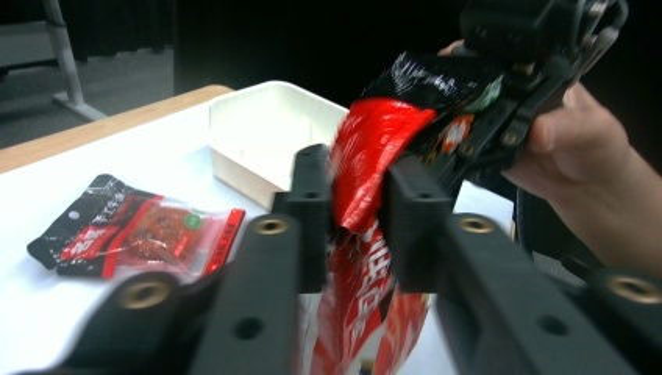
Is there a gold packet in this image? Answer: no
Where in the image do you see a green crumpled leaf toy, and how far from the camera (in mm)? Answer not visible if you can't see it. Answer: not visible
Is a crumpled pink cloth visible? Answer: no
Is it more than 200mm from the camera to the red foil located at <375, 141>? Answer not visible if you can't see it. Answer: no
